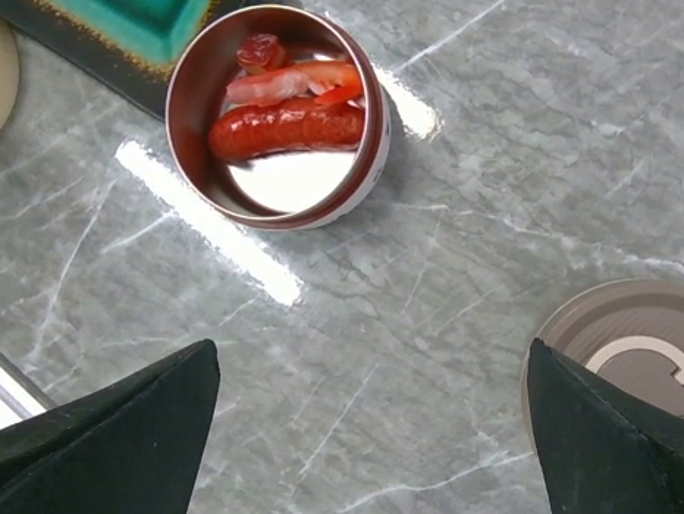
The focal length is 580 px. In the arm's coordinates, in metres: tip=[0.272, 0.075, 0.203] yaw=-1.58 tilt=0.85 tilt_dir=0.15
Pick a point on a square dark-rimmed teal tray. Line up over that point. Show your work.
Square dark-rimmed teal tray: pixel (116, 2)
Where the gripper would land: (440, 302)
Error right in the image ≈ -0.198 m
Error up in the image ≈ 0.181 m
Image right, in the arm's axes = (cos(yaw), sin(yaw)) = (cos(-1.58), sin(-1.58)) = (-0.009, -1.000)
Image up, in the arm's axes = (-sin(yaw), cos(yaw)) = (1.000, -0.009)
Move = error right × image right + error up × image up = -0.198 × (-0.009, -1.000) + 0.181 × (1.000, -0.009) = (0.183, 0.196) m
Target = tip + move = (0.272, 0.075) + (0.183, 0.196) = (0.455, 0.271) m
Distance to move = √(0.183² + 0.196²) = 0.268 m
Lined up to begin with (within 0.02 m)? 0.268 ≥ 0.02, so no
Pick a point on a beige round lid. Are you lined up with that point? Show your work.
Beige round lid: pixel (674, 345)
Where the gripper would land: (440, 302)
Error right in the image ≈ 0.113 m
Error up in the image ≈ -0.014 m
Image right, in the arm's axes = (cos(yaw), sin(yaw)) = (cos(-1.58), sin(-1.58)) = (-0.009, -1.000)
Image up, in the arm's axes = (-sin(yaw), cos(yaw)) = (1.000, -0.009)
Move = error right × image right + error up × image up = 0.113 × (-0.009, -1.000) + (-0.014) × (1.000, -0.009) = (-0.015, -0.113) m
Target = tip + move = (0.272, 0.075) + (-0.015, -0.113) = (0.257, -0.038) m
Distance to move = √((-0.015)² + (-0.113)²) = 0.114 m
Lined up (within 0.02 m)? 0.114 ≥ 0.02, so no
